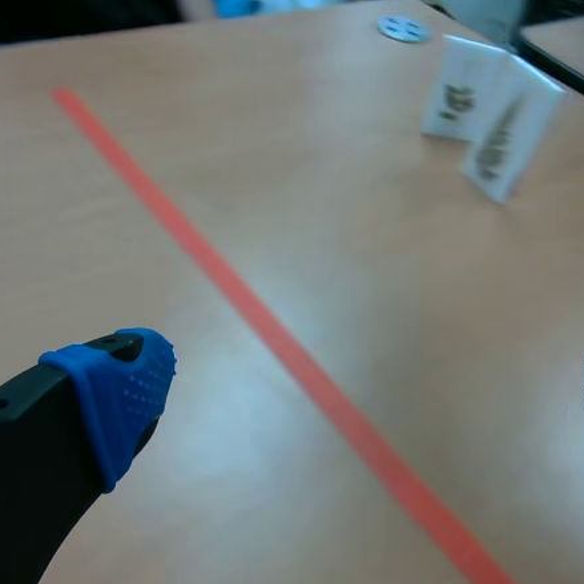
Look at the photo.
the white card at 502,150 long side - 0.105 m
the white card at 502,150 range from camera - 0.434 m
